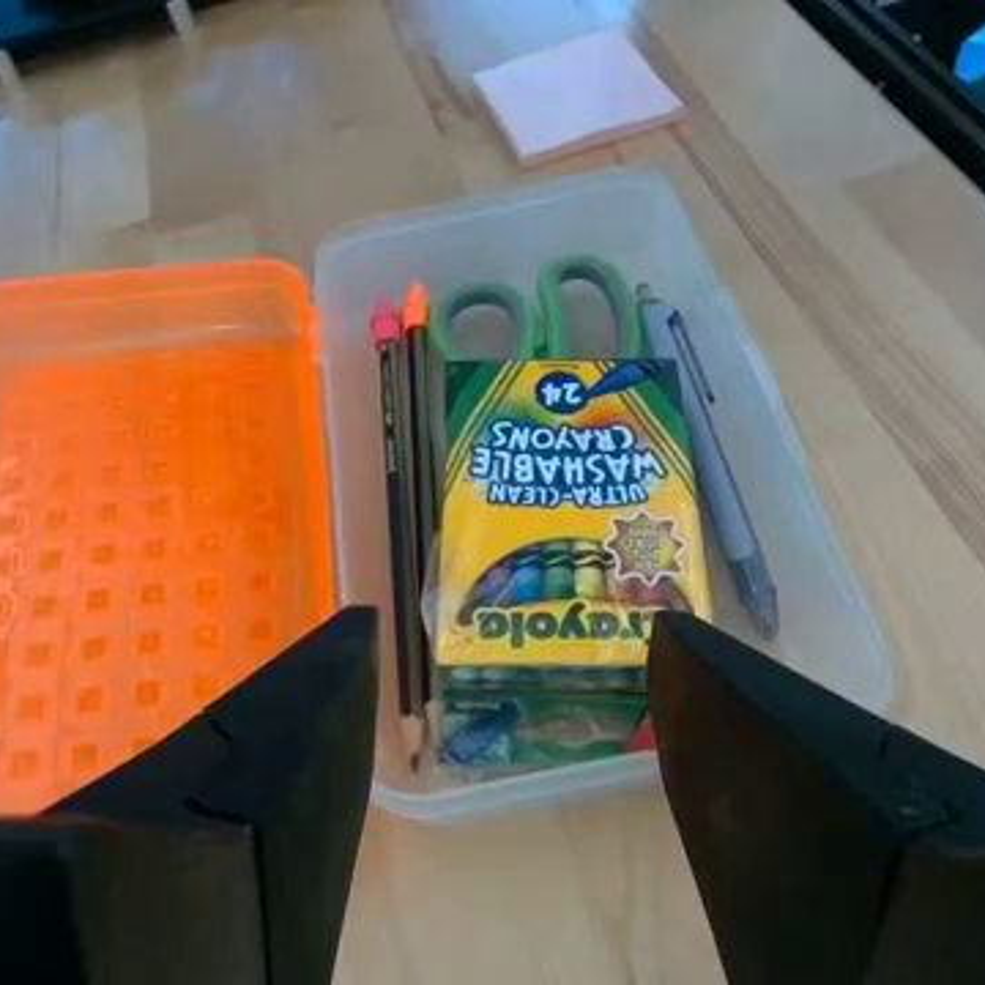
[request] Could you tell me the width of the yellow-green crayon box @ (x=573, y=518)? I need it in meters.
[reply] ~0.069 m
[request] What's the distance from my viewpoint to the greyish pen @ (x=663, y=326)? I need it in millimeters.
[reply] ~313 mm
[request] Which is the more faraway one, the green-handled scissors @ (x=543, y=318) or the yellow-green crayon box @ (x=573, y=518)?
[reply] the green-handled scissors
